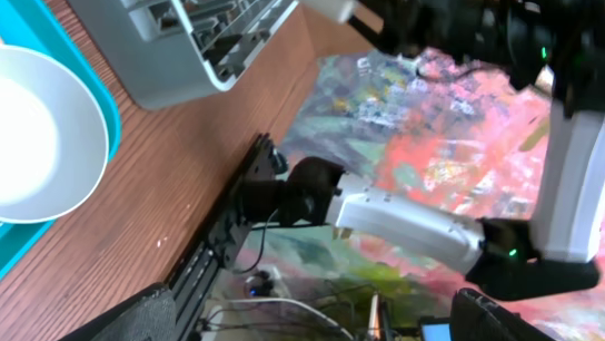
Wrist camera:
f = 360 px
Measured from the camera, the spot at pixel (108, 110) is 34.8 cm away.
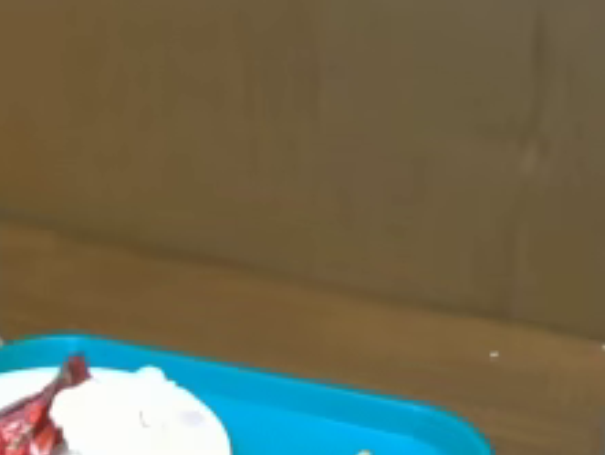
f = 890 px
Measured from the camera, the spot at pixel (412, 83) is 61.6 cm away.
